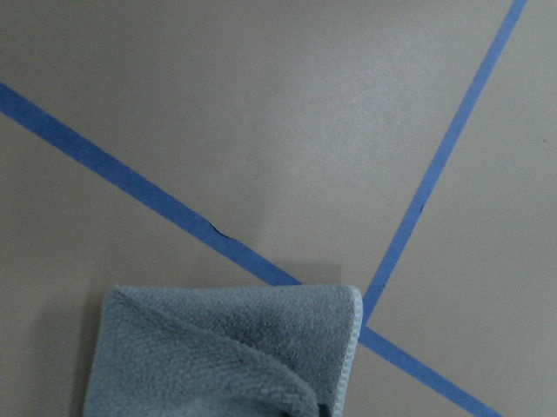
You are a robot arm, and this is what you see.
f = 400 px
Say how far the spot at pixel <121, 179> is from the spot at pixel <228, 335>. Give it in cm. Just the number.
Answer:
8.6
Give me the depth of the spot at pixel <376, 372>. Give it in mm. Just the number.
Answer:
236
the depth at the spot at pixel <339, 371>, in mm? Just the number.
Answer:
205
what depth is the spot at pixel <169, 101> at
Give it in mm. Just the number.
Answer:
189
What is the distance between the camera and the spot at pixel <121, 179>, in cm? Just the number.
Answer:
18.2
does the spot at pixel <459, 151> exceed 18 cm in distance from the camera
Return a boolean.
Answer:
True
